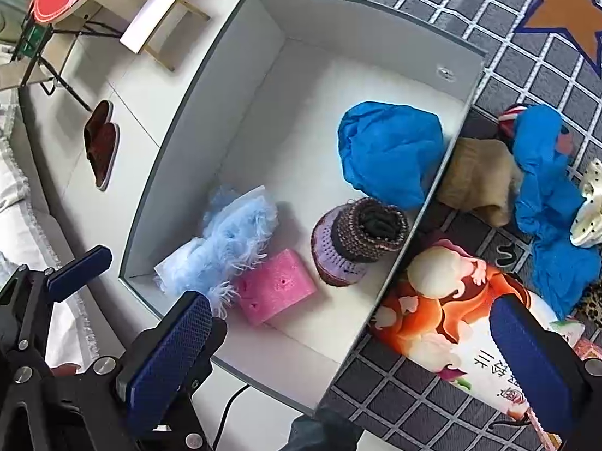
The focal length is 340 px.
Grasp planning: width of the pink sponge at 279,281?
roughly 1.7in
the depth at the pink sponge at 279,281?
roughly 11.3in
